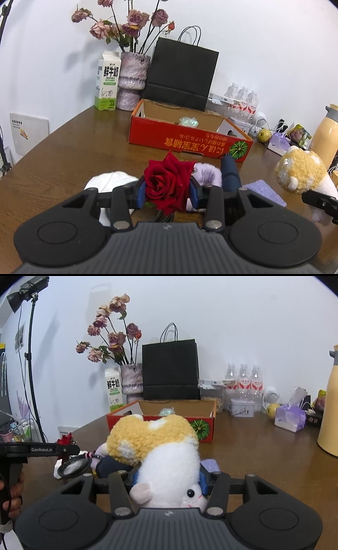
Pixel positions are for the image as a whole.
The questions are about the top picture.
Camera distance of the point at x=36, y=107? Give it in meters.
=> 0.694
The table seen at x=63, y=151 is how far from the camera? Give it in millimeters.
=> 279
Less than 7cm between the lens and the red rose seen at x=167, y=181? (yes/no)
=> no
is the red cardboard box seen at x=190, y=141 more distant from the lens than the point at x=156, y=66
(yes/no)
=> no
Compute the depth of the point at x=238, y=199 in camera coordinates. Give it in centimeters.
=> 8.5
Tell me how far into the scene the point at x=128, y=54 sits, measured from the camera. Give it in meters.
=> 0.528
